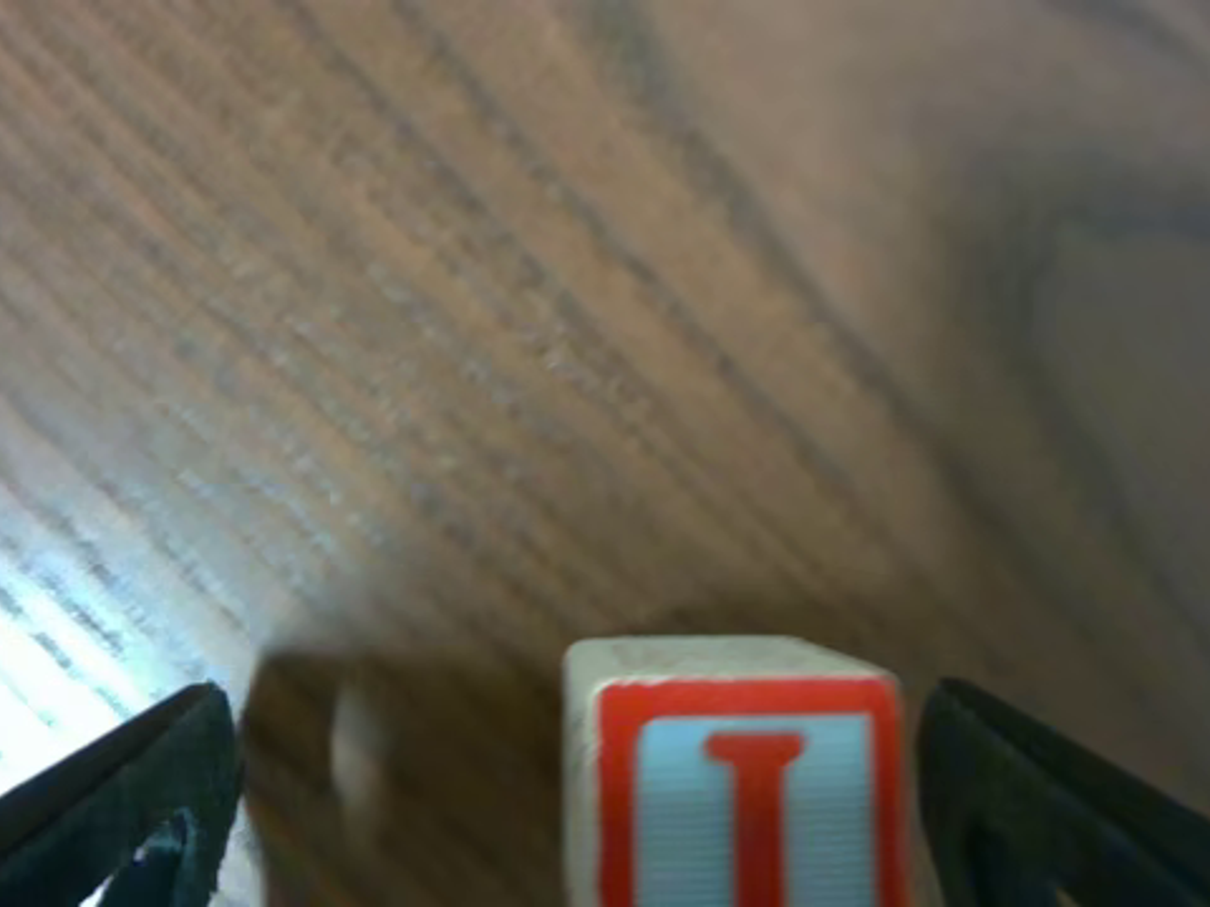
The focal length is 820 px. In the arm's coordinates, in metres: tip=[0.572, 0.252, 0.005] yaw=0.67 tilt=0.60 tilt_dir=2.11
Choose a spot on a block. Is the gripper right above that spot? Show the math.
Block: pixel (732, 779)
Spot straight below the gripper: (563, 749)
Offset right in the picture ≈ 0.014 m
Offset up in the picture ≈ 0.002 m
Picture right, in the arm's axes = (cos(yaw), sin(yaw)) = (cos(0.67), sin(0.67)) = (0.784, 0.621)
Picture up, in the arm's axes = (-sin(yaw), cos(yaw)) = (-0.621, 0.784)
Move = offset right × picture right + offset up × picture up = 0.014 × (0.784, 0.621) + 0.002 × (-0.621, 0.784) = (0.010, 0.010) m
Goal = tip + move = (0.572, 0.252) + (0.010, 0.010) = (0.582, 0.262) m
Distance to move = √(0.010² + 0.010²) = 0.014 m
Lined up (within 0.02 m)? 0.014 < 0.02, so yes
